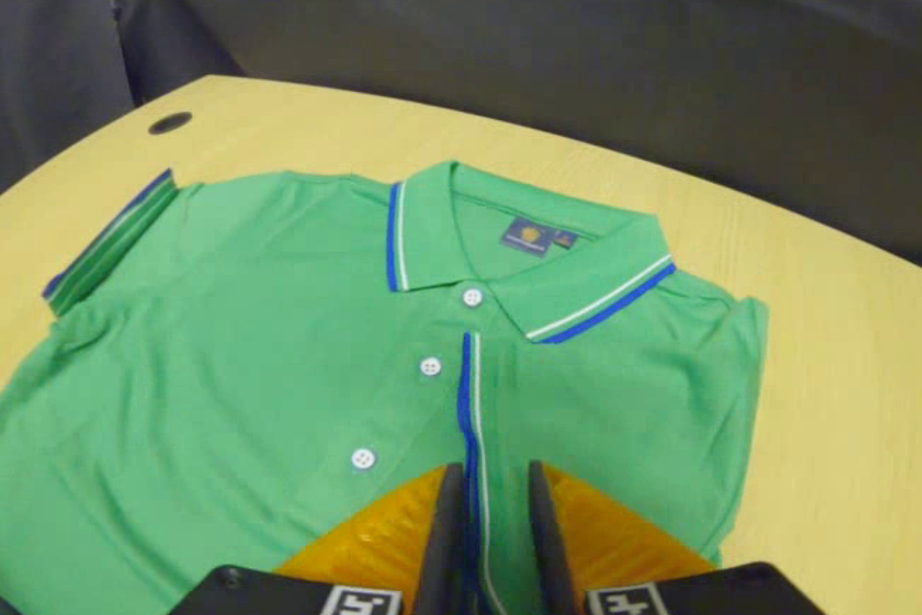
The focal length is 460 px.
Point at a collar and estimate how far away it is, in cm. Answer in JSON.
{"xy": [583, 282], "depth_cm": 24.4}
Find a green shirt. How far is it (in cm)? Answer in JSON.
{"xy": [338, 331], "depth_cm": 21.1}
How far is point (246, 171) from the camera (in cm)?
31.8
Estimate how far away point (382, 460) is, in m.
0.162
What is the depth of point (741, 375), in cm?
19.7
